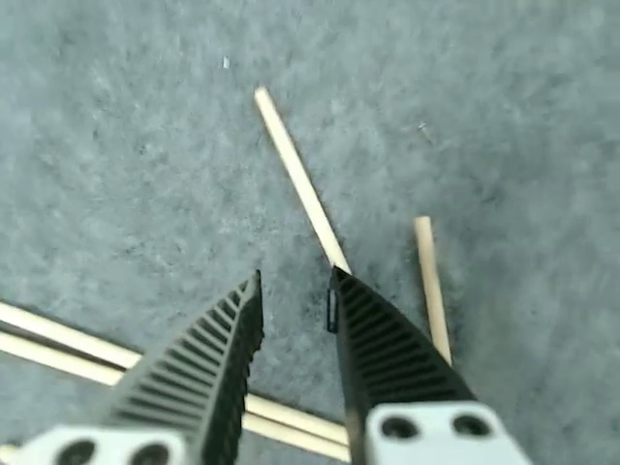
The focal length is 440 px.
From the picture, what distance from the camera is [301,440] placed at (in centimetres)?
18.3

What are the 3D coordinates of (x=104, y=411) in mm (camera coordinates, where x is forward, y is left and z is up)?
(82, 36, -34)

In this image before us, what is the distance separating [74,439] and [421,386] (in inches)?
2.46

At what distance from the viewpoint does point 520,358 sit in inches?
8.00

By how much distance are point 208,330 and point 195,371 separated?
0.59 inches

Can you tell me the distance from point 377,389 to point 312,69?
13.3 centimetres

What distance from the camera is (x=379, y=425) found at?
0.074m

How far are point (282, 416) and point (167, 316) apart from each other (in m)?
0.062

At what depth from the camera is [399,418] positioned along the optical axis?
0.076 m

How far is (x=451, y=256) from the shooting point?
19.4 centimetres

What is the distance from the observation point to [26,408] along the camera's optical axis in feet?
0.575

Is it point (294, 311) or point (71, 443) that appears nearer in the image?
point (71, 443)

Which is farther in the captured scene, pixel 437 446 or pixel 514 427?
pixel 514 427

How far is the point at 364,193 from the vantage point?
0.618 ft

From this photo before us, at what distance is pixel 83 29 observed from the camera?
6.48 inches

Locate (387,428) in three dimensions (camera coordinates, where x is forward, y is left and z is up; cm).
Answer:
(7.5, -1.5, -3.4)

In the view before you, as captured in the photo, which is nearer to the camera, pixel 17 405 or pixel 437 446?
pixel 437 446

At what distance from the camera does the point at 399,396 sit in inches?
3.30

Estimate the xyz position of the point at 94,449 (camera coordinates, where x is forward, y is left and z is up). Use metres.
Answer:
(0.071, 0.033, -0.036)

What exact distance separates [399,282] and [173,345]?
0.121 m
